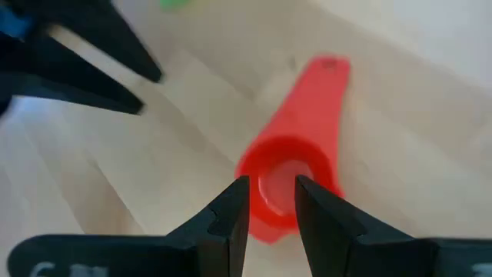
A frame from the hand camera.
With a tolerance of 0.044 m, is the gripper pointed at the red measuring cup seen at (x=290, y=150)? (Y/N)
Y
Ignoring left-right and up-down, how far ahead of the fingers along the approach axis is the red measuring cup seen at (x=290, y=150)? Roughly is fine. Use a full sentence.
The along-axis distance from the fingertips to the red measuring cup seen at (x=290, y=150) works out to 6 cm.
